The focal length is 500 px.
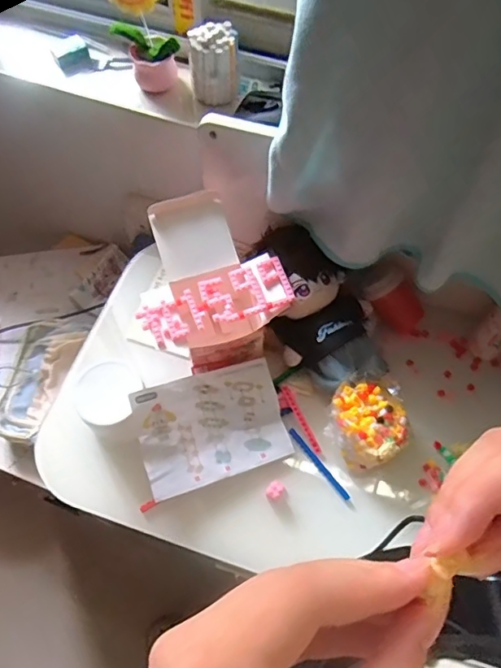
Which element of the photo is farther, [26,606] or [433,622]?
[26,606]

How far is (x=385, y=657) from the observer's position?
0.491ft

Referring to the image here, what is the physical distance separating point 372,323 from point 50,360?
1.646 ft

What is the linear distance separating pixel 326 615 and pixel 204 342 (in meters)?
0.508

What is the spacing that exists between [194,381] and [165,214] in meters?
0.206

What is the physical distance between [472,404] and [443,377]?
4.9 cm

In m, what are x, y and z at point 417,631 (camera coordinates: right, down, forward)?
(0.051, 0.091, 0.153)

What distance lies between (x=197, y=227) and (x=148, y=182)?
1.169ft

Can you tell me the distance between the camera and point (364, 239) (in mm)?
554

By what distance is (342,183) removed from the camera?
0.516m

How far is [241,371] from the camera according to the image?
1.923 ft

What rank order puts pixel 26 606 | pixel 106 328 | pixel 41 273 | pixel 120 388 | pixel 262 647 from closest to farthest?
pixel 262 647
pixel 120 388
pixel 106 328
pixel 41 273
pixel 26 606

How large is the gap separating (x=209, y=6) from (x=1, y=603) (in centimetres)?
129.1

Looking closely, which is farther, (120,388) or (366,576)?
(120,388)

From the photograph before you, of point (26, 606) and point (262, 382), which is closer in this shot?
point (262, 382)

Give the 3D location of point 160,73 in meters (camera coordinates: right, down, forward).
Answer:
(-0.112, -0.326, 0.627)

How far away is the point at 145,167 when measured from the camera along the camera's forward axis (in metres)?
0.887

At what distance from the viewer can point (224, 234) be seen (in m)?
0.615

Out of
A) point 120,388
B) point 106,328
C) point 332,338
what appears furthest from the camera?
point 106,328

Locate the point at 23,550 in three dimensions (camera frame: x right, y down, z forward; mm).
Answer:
(-557, 533, 1231)

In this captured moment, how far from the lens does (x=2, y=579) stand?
3.925 ft

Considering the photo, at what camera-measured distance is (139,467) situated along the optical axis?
0.549 metres

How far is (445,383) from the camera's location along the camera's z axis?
0.642 meters
